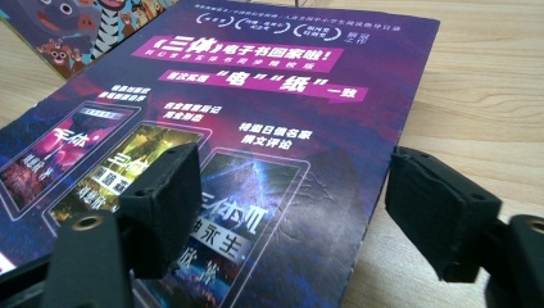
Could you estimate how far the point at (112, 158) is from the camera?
~12.4 cm
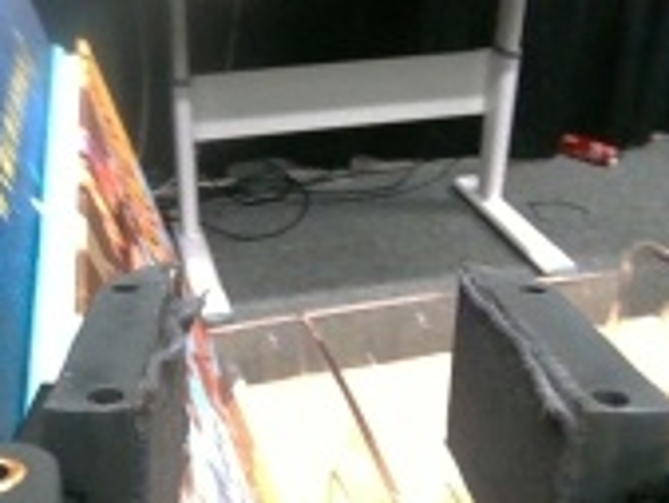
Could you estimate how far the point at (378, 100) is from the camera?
~198.1 cm
